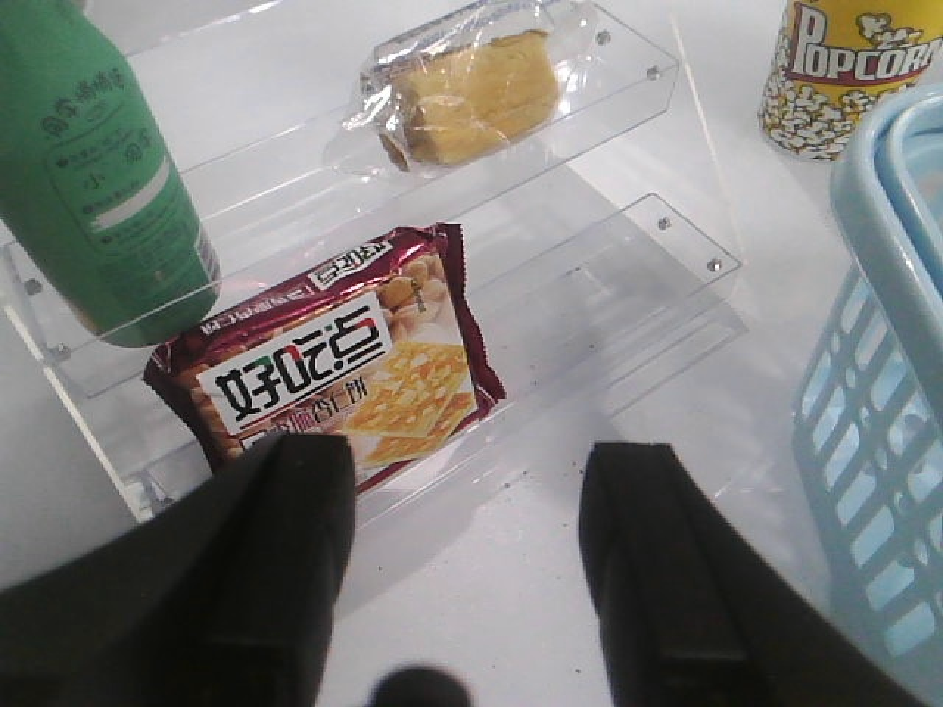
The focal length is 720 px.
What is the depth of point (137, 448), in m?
0.413
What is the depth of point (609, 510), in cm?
9.7
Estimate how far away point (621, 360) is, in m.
0.439
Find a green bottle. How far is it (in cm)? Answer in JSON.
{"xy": [96, 205], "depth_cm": 26.2}
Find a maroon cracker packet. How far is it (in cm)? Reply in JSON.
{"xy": [361, 349], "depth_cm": 32.7}
